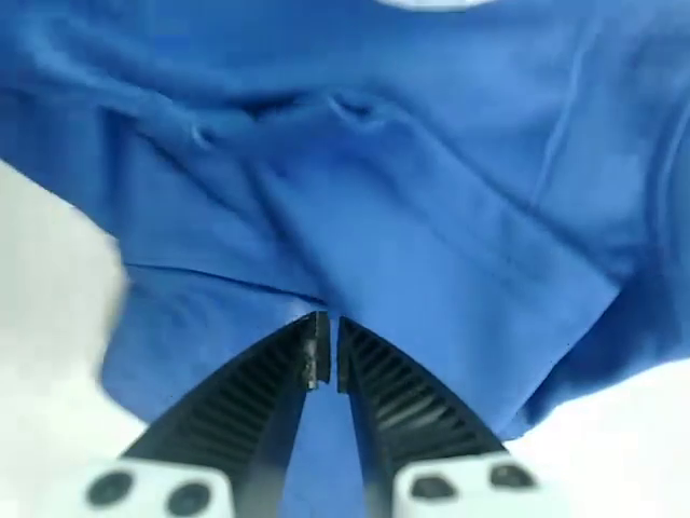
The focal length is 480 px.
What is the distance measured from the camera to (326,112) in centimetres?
12.8

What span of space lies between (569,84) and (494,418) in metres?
0.101

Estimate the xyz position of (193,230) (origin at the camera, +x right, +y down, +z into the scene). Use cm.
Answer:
(-4.8, -0.9, 14.3)

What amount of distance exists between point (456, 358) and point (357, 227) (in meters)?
0.053

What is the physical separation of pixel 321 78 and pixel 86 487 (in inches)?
4.12

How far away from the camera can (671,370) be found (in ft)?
0.520

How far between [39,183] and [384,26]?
106 mm

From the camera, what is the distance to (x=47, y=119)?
5.21 inches

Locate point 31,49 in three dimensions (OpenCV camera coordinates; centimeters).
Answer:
(-8.3, -5.4, 12.5)

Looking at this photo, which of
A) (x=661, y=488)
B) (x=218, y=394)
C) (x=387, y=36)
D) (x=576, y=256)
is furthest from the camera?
(x=661, y=488)

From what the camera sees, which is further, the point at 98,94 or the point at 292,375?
the point at 98,94

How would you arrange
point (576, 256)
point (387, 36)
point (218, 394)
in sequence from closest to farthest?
point (218, 394) → point (387, 36) → point (576, 256)

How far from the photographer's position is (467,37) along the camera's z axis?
126 millimetres

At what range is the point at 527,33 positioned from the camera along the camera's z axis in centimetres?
12.6

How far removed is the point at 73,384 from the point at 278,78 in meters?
0.119

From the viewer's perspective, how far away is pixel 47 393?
6.36 inches

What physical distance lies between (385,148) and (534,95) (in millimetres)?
42

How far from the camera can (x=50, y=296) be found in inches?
5.91

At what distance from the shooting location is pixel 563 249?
147mm

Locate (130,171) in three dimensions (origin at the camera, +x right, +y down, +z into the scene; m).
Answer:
(-0.064, -0.025, 0.139)

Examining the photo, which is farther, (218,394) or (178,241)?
(178,241)

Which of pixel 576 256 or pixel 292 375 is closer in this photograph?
pixel 292 375

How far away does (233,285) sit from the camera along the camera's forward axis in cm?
14.8
